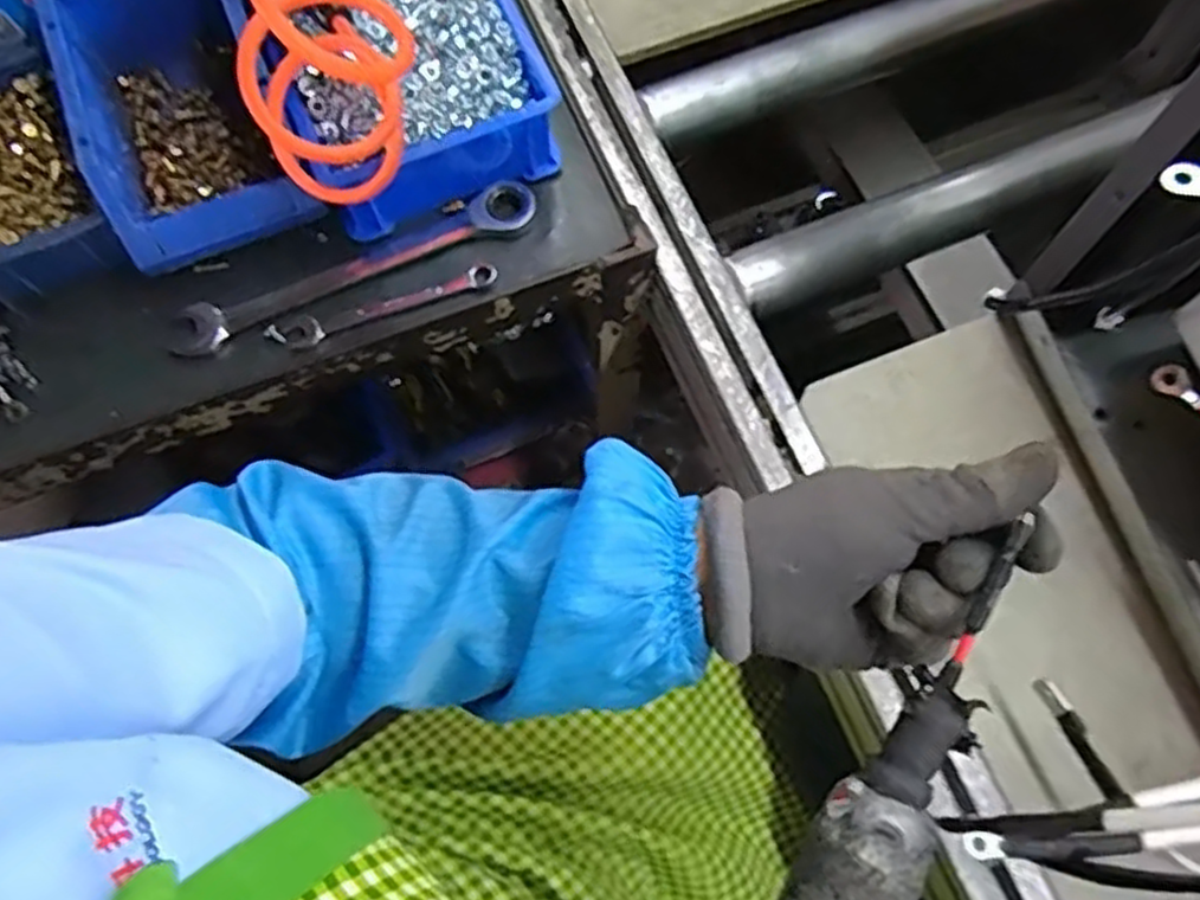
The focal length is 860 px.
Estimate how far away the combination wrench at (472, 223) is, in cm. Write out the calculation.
Edges: (180, 339), (535, 197)
Physical size parallel to the image plane ≈ 23.4 cm
Apparent size = √((535 - 180)² + (339 - 197)²) = 382 px
Distance = focal length × physical size / apparent size = 860 × 23.4 / 382 = 52.7 cm
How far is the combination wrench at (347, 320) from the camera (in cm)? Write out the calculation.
Edges: (271, 340), (497, 272)
Physical size parallel to the image plane ≈ 14.3 cm
Apparent size = √((497 - 271)² + (340 - 272)²) = 236 px
Distance = focal length × physical size / apparent size = 860 × 14.3 / 236 = 52.1 cm
